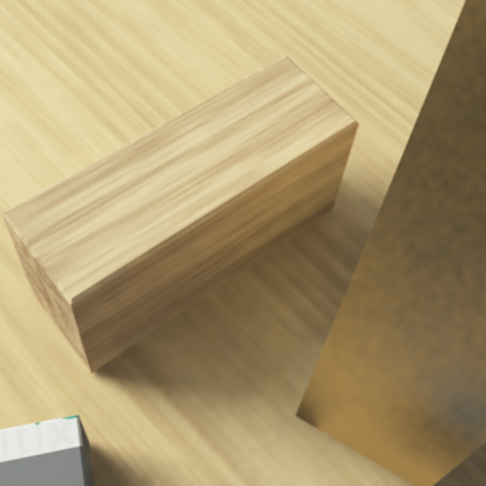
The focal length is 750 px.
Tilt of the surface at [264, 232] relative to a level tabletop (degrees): 90°
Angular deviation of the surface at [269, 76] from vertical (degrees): 90°
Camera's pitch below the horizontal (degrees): 59°
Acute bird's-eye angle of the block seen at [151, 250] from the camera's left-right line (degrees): 39°
